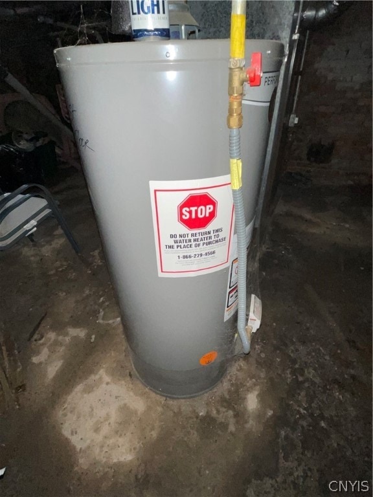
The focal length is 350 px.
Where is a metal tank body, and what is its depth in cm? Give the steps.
Position in the image: (168, 149)
Opposite edges: (158, 43), (181, 395)
Size in pixels = √((181 − 158)² + (395 − 43)²) = 353 px
Actual size ≈ 100.0 cm
Distance = focal length × actual size ÷ size in pixels = 350 × 100.0 ÷ 353 = 99.2 cm
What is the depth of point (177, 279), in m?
1.171
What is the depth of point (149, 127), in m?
0.907
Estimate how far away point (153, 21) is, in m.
0.894
